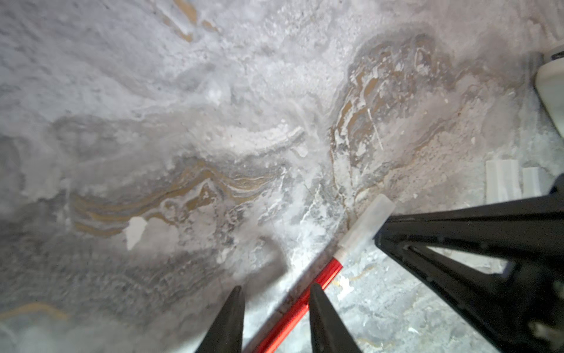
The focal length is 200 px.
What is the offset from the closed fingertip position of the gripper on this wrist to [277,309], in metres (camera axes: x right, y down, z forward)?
(0.000, 0.015, 0.012)

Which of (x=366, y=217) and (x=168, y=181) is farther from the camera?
(x=366, y=217)

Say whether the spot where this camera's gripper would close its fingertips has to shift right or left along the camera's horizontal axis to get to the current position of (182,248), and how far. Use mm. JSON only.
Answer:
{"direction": "left", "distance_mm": 42}

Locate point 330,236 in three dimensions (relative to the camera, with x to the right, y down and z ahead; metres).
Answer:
(0.032, 0.030, 0.116)

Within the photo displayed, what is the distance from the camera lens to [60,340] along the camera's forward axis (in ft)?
0.244

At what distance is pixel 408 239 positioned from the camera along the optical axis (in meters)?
0.111

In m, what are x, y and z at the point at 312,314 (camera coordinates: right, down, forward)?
(0.016, 0.054, 0.085)

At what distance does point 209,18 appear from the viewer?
84mm

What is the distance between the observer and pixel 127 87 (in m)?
0.076

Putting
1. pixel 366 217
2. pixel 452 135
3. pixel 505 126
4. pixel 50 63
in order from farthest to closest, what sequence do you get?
pixel 505 126 → pixel 452 135 → pixel 366 217 → pixel 50 63

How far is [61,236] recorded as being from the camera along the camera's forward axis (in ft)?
0.237

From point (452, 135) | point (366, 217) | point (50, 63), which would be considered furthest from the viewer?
point (452, 135)

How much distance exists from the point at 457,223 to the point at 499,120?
14.8 cm

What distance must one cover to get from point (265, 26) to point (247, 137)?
0.049m

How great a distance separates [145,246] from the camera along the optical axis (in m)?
0.082

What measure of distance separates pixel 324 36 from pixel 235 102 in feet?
0.195

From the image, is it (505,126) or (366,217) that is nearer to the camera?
(366,217)

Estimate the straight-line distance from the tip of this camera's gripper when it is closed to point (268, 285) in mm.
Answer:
10

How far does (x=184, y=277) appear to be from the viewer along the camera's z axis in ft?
0.290

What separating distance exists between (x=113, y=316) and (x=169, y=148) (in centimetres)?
6.8

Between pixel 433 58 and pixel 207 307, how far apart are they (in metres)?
0.199

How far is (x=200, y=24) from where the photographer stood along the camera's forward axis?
0.083 meters

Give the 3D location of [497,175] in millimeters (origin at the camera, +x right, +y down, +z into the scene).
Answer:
(197, -4, 176)

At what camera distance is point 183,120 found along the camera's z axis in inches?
3.29

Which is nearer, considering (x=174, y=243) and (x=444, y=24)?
(x=174, y=243)

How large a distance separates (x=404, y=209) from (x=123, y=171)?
0.162 meters

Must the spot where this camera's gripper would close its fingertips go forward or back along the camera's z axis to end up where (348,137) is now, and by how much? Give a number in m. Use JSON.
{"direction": "forward", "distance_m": 0.020}
